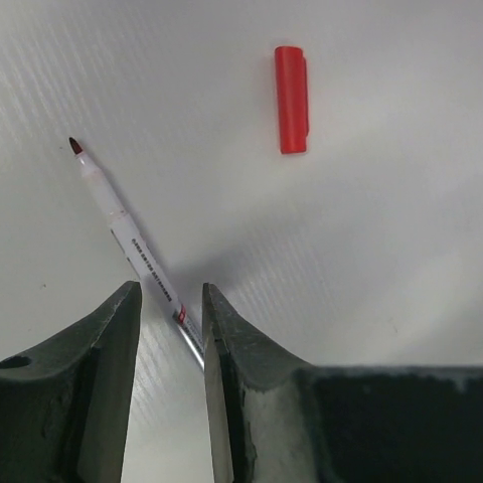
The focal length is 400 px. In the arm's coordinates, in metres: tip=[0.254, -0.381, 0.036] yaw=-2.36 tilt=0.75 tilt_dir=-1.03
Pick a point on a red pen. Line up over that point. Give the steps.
Red pen: pixel (118, 222)
Going straight down, the gripper lands at: (179, 279)
Gap right in the picture ≈ -0.026 m
Gap up in the picture ≈ 0.025 m
Picture right, in the arm's axes = (cos(yaw), sin(yaw)) = (cos(-2.36), sin(-2.36)) = (-0.710, -0.704)
Picture up, in the arm's axes = (-sin(yaw), cos(yaw)) = (0.704, -0.710)
Move = gap right · picture right + gap up · picture up = -0.026 · (-0.710, -0.704) + 0.025 · (0.704, -0.710) = (0.036, 0.001) m
New position = tip + move = (0.254, -0.381) + (0.036, 0.001) = (0.290, -0.380) m
Distance to move = √(0.036² + 0.001²) = 0.036 m
Lined up to begin with (within 0.02 m)? 0.036 ≥ 0.02, so no
